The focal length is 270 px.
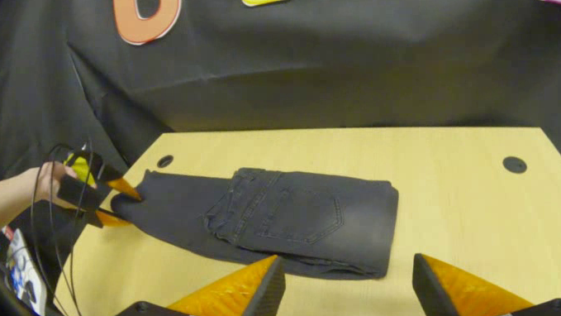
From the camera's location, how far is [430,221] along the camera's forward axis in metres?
0.361

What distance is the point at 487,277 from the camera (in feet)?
0.812

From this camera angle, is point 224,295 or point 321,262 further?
point 321,262

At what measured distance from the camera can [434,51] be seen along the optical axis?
1.346 feet

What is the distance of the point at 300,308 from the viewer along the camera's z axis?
0.314 m

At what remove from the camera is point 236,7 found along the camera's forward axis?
490mm

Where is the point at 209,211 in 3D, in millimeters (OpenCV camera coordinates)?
(-138, 112, 482)

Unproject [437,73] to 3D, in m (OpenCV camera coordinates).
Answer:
(0.308, -0.199, 0.442)

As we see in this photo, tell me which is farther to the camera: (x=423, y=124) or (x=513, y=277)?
(x=423, y=124)

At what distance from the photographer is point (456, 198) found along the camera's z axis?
0.377 meters

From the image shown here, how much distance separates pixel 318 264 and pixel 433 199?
0.232m

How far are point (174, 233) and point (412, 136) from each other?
0.559m

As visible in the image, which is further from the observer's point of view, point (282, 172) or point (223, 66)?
point (223, 66)

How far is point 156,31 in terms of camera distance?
595 mm

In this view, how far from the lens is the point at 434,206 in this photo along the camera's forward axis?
15.04 inches

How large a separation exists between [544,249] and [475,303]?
35.5cm

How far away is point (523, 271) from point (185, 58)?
85.9 cm

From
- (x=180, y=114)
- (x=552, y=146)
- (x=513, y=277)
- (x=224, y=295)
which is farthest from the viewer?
(x=180, y=114)

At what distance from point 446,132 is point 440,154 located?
91 millimetres

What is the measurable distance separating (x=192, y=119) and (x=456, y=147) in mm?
717

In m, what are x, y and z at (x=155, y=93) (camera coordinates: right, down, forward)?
(-0.395, -0.212, 0.735)

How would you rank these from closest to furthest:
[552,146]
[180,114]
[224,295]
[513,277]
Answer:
[224,295] → [513,277] → [552,146] → [180,114]

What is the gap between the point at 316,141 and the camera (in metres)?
0.618
